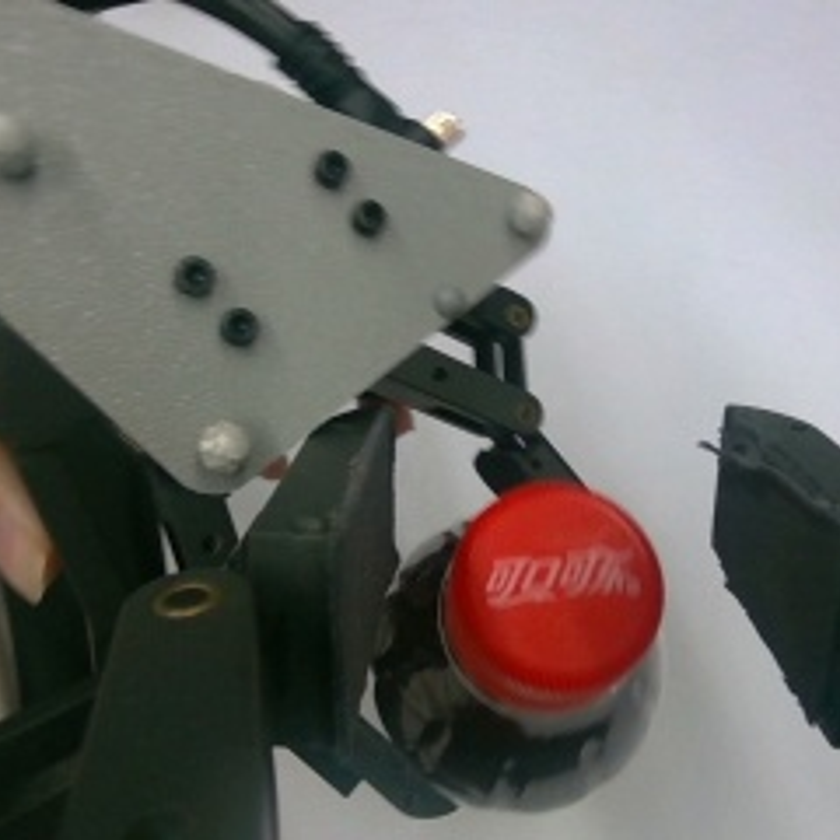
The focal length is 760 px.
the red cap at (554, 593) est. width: 26 millimeters.
